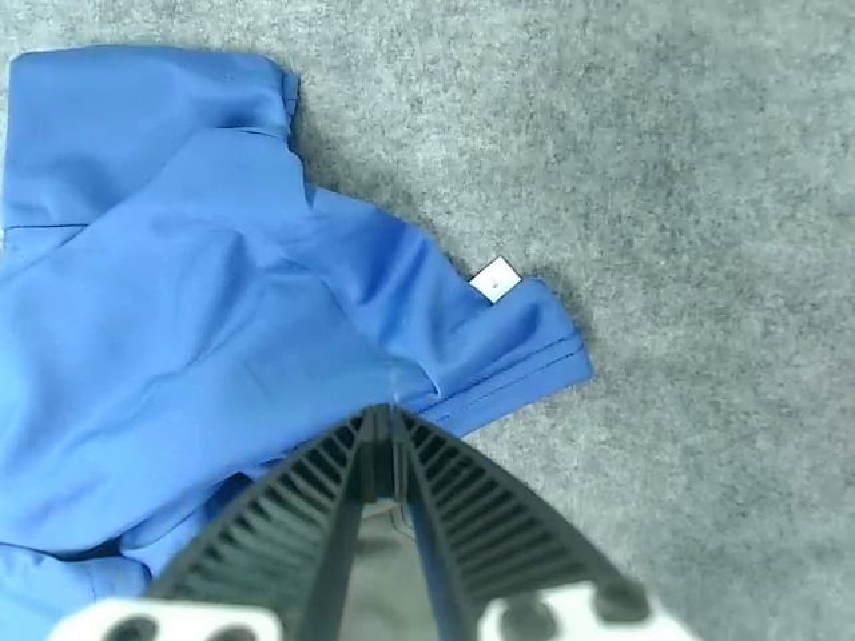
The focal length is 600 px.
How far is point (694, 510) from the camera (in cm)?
24.6
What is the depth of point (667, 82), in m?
0.230
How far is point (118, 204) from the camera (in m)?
0.215
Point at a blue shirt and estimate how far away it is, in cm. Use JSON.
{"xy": [173, 294], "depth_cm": 21.5}
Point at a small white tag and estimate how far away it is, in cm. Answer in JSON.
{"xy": [496, 279], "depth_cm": 23.7}
